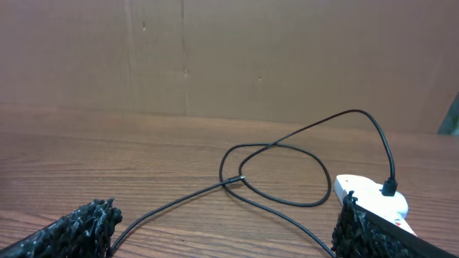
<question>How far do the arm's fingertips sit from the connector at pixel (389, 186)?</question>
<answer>about 27.8 centimetres</answer>
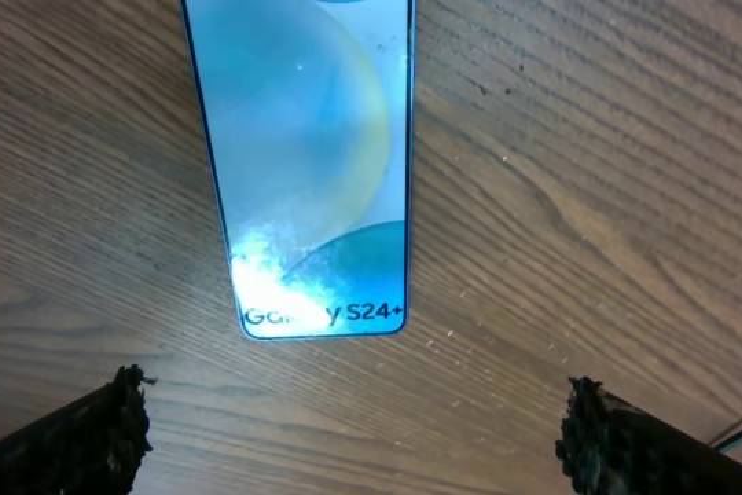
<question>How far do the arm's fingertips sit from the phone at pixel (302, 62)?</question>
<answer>about 11.3 centimetres</answer>
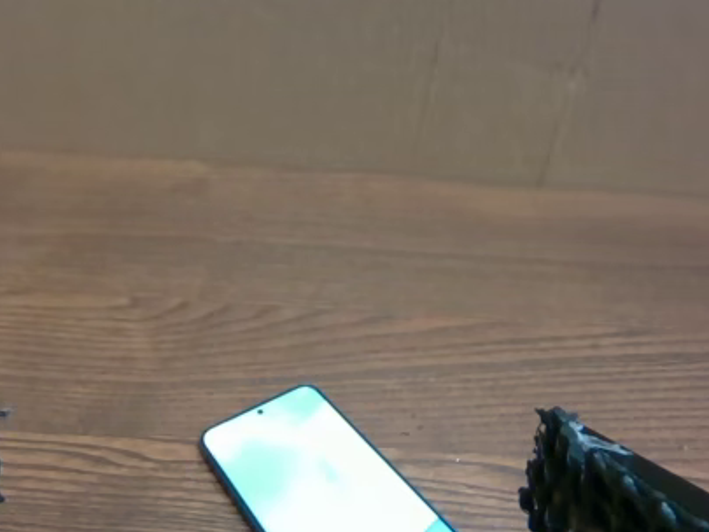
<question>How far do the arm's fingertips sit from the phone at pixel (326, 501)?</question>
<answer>about 19.4 centimetres</answer>
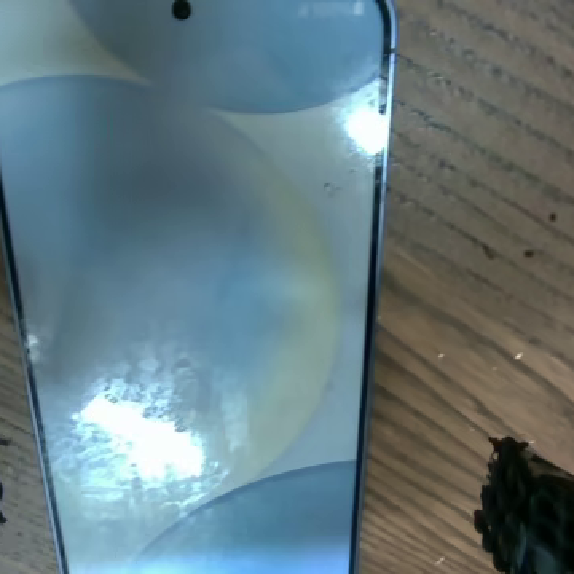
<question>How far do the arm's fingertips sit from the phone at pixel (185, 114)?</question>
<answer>about 6.7 centimetres</answer>
